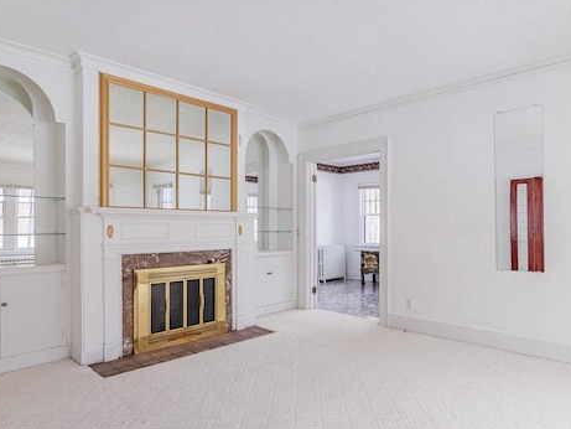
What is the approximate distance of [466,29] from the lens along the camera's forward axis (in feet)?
10.1

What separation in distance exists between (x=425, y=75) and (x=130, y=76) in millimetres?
2706

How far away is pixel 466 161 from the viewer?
4.14 m

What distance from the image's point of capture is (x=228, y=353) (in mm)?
3924

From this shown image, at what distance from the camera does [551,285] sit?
11.6 ft

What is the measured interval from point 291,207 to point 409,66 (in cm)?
259

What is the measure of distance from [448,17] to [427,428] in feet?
8.80

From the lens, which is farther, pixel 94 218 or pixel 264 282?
pixel 264 282

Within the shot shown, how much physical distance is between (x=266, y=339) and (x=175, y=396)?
1452mm

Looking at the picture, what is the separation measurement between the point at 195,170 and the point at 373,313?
9.36 feet

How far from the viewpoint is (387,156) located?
15.8 feet

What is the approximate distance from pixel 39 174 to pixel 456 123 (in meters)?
3.90

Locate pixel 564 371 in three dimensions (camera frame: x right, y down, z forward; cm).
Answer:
(221, 124, 325)

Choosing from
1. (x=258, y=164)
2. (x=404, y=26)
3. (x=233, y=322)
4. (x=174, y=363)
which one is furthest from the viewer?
(x=258, y=164)

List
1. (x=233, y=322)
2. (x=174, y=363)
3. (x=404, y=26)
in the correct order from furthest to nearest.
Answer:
(x=233, y=322) → (x=174, y=363) → (x=404, y=26)

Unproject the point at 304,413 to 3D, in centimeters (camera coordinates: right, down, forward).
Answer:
(12, 126, 271)

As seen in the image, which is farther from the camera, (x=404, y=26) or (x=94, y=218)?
(x=94, y=218)

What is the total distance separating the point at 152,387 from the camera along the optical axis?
3194mm

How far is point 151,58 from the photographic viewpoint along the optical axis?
3796 millimetres

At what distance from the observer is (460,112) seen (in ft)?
13.8

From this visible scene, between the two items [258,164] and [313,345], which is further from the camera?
[258,164]

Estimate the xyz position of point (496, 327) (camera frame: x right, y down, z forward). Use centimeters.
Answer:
(197, 106, 388)

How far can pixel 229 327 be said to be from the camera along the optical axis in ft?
15.4
